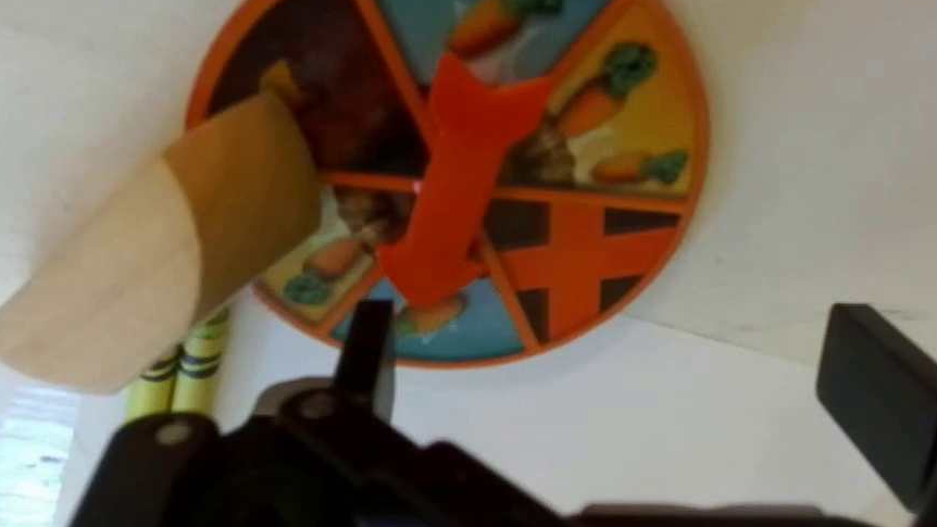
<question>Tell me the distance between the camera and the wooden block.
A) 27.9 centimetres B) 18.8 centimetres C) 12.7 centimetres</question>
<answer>C</answer>
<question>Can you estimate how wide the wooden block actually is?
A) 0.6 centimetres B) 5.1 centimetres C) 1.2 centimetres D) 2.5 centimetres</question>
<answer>D</answer>
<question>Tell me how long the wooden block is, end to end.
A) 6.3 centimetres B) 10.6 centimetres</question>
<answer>A</answer>
